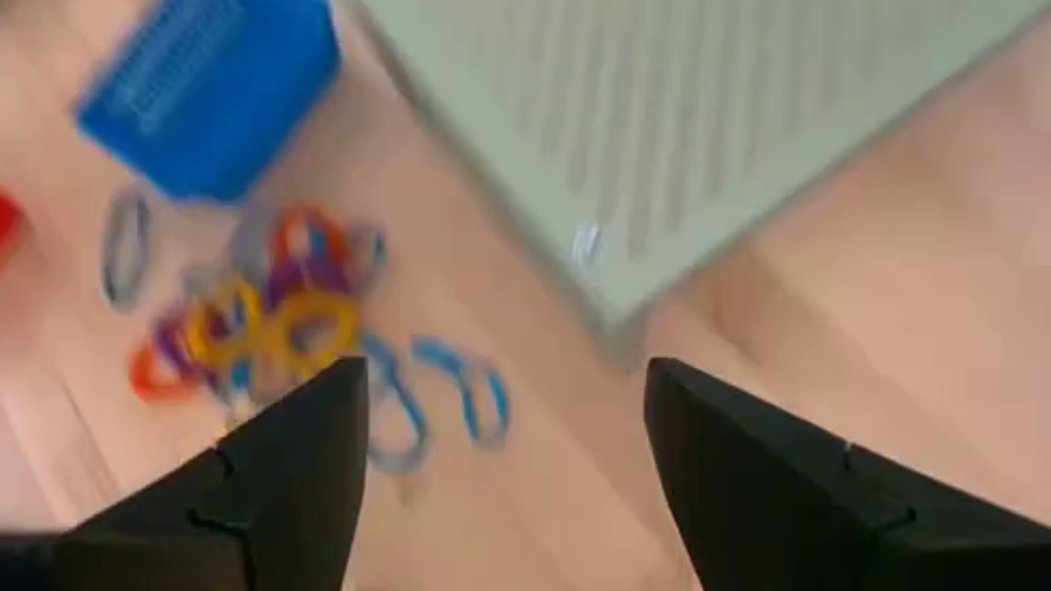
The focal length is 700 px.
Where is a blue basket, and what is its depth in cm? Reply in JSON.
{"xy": [193, 105], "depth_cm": 48.3}
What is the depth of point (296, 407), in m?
0.087
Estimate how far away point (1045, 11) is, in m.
0.225
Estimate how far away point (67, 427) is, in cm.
44.7
